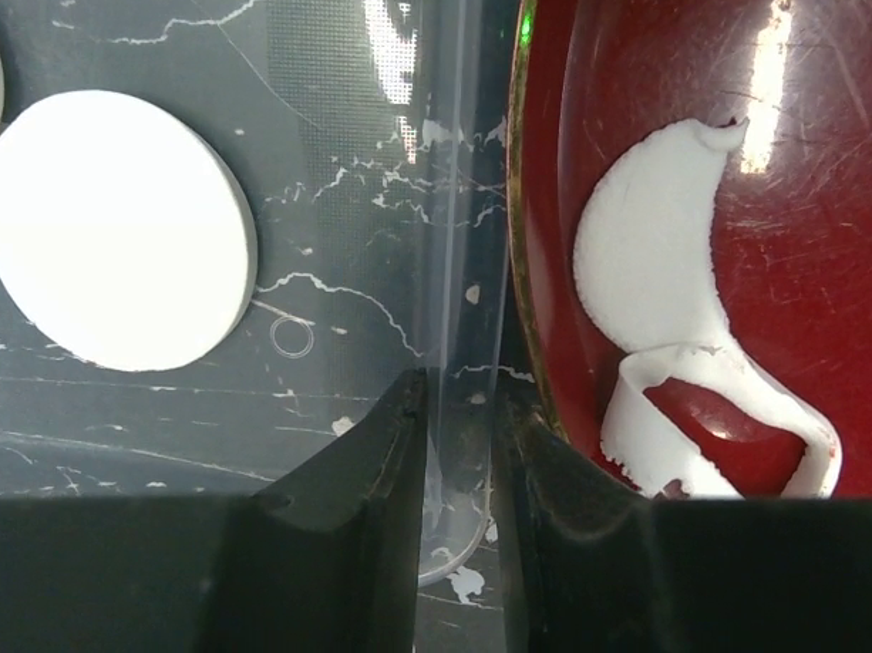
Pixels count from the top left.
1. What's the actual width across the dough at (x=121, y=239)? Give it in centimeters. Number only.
6.6
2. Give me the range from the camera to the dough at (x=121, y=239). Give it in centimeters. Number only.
14.1
